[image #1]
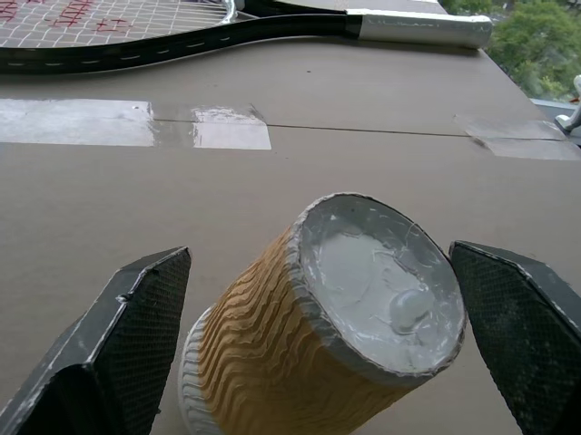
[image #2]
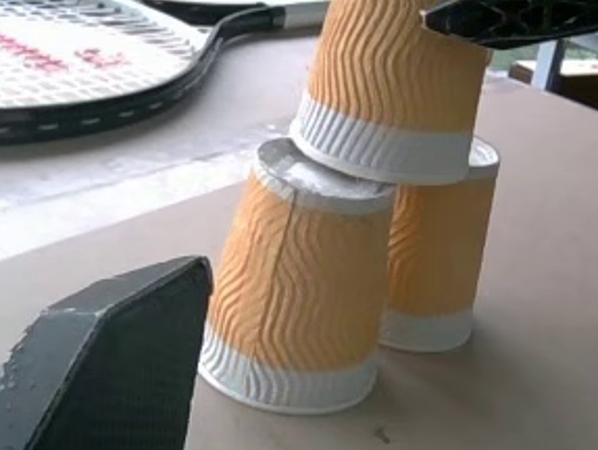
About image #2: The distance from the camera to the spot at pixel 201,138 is 50.9 cm.
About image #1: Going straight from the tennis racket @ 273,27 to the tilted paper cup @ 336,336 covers 34.9 cm.
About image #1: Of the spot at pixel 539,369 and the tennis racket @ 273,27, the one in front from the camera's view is the spot at pixel 539,369.
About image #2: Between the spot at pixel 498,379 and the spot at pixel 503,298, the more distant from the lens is the spot at pixel 503,298.
